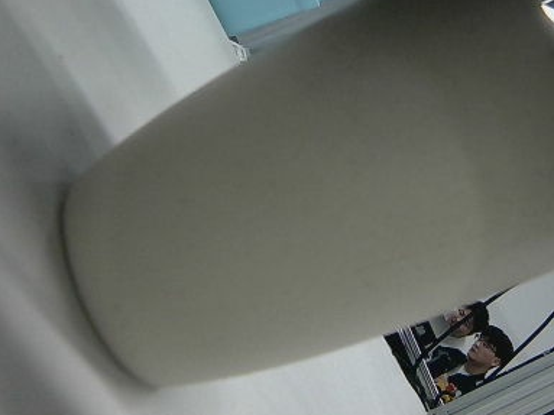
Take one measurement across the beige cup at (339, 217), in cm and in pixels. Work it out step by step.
True span: about 6.1 cm
Endpoints: (276, 49), (383, 331)
Span in pixels = sqrt((383 - 276)^2 + (331 - 49)^2) = 302 px
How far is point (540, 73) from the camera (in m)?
0.12
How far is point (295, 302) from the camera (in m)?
0.13
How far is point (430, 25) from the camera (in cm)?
12.4
